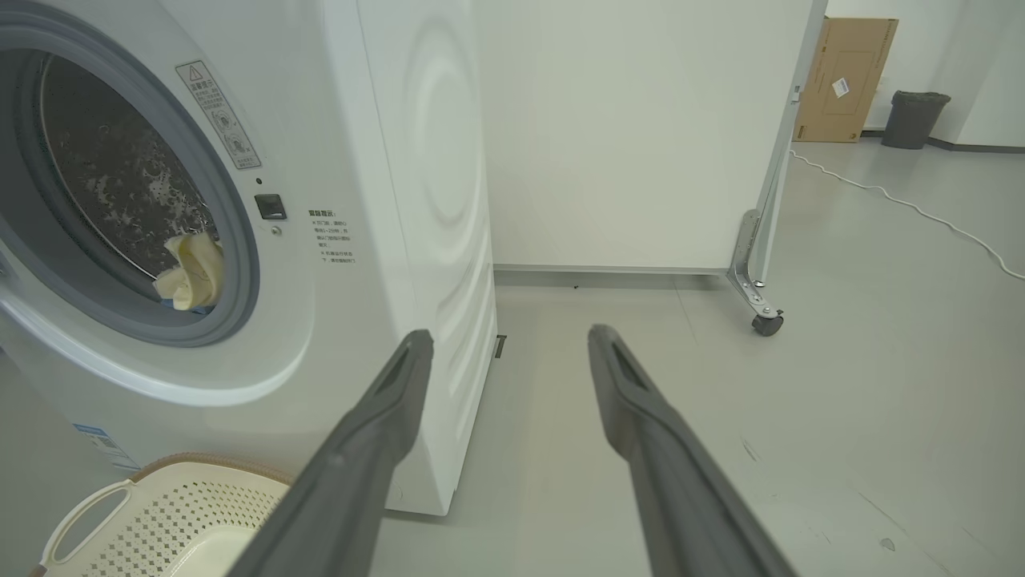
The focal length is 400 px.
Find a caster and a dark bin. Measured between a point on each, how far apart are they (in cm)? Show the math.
Caster: pixel (763, 324), depth ≈ 86.8 cm
Dark bin: pixel (913, 119), depth ≈ 227.3 cm
Difference in the image plane ≈ 216.9 cm
Depth difference = 227.3 - 86.8 = 140.5 cm
Distance = √(difference in the image plane² + depth difference²) = √(216.9² + 140.5²) = 258.4 cm
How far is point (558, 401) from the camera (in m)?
0.741
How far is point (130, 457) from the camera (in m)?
0.595
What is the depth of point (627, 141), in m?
0.857
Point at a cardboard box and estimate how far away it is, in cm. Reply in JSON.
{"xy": [841, 80], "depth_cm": 211.9}
